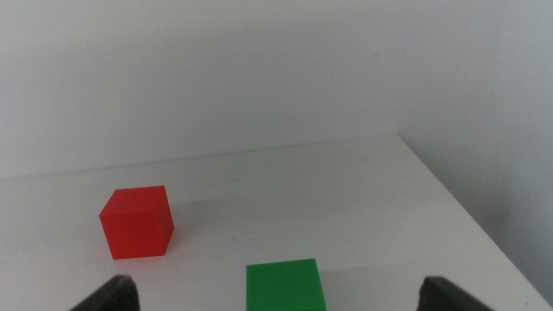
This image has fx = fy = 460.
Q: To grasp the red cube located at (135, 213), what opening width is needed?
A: about 6.8 cm
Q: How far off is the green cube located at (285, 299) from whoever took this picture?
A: about 28.3 cm
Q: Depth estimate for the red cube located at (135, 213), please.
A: about 41.4 cm
